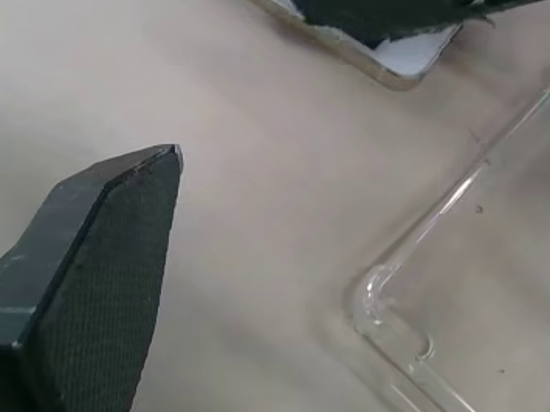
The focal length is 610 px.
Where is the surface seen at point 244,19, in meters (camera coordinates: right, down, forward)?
(-0.009, -0.057, 0.184)

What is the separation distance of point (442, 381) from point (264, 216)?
5.8cm

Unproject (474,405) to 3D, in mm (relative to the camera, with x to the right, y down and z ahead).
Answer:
(46, 46, 141)

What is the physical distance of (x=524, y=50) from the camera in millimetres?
192

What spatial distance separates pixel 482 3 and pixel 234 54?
2.84 inches

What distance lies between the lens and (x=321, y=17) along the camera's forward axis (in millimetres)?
180

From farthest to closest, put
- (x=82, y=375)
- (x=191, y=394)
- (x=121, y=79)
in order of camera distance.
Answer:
1. (x=121, y=79)
2. (x=191, y=394)
3. (x=82, y=375)

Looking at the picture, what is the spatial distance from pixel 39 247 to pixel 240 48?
12.2 centimetres

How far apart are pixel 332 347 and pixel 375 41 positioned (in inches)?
3.65

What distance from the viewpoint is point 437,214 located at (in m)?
0.163

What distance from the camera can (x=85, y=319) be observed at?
0.071 metres

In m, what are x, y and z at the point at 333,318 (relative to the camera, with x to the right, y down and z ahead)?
(0.014, 0.026, 0.146)

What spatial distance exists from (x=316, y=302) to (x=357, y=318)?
0.010 m

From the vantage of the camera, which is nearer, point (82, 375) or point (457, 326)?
point (82, 375)

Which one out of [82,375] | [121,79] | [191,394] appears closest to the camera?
[82,375]

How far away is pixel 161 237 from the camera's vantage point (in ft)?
0.320

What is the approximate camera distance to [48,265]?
6.6 centimetres

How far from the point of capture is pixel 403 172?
16.8 centimetres

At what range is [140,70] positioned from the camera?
0.170 meters

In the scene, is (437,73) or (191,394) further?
(437,73)

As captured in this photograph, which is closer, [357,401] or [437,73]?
[357,401]

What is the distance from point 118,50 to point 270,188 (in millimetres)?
60

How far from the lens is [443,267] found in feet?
0.515
